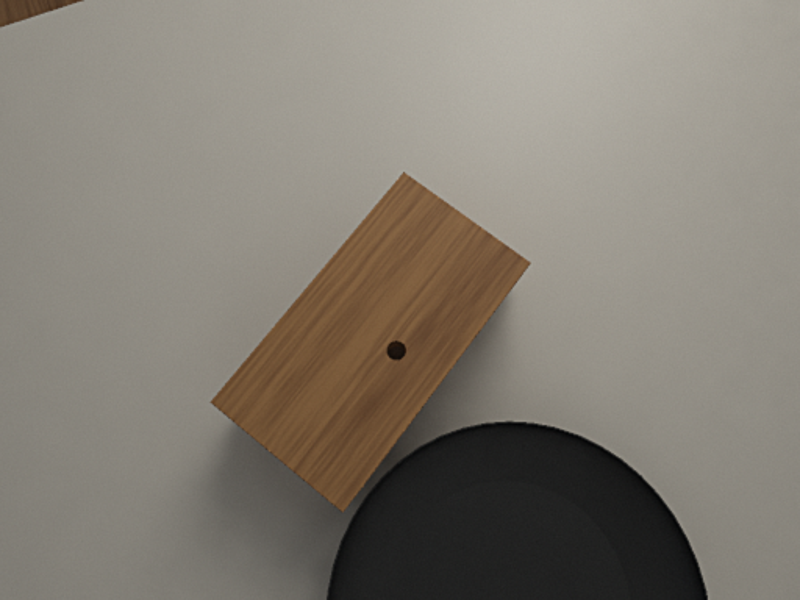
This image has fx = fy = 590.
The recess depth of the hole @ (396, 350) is 2.1 centimeters.
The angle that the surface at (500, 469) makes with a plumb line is 67 deg.
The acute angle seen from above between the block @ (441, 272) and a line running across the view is 52 deg.
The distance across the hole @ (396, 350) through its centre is 1.2 centimeters.
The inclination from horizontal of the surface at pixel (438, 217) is 0 deg.
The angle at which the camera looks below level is 76 deg.
